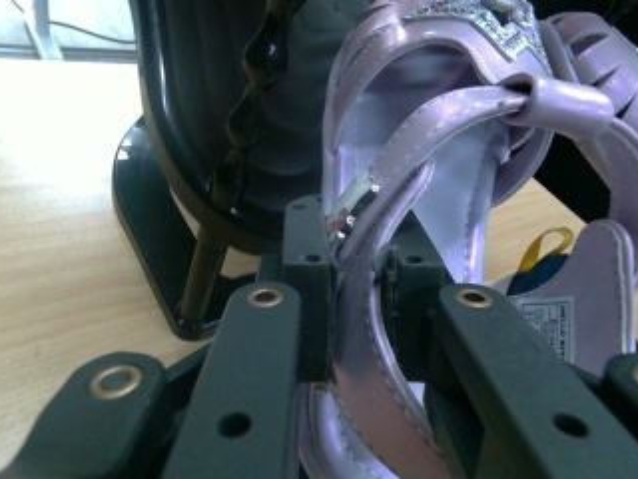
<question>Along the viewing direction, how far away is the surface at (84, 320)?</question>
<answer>24.7 cm.</answer>
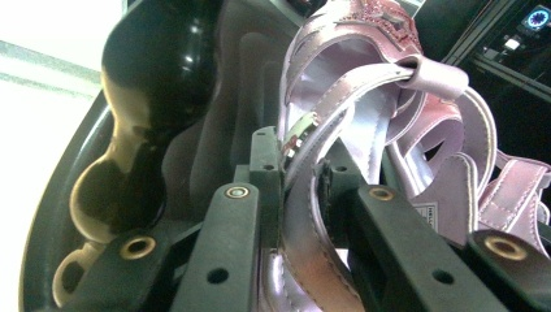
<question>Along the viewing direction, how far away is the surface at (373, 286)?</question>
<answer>6.8 cm.</answer>
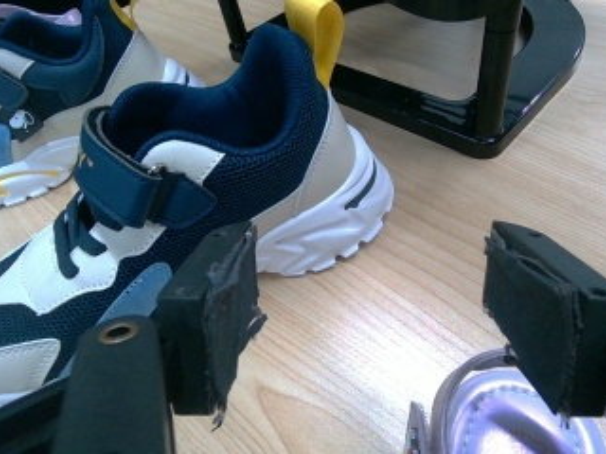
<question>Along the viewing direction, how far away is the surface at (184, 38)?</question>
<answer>44.0 cm.</answer>
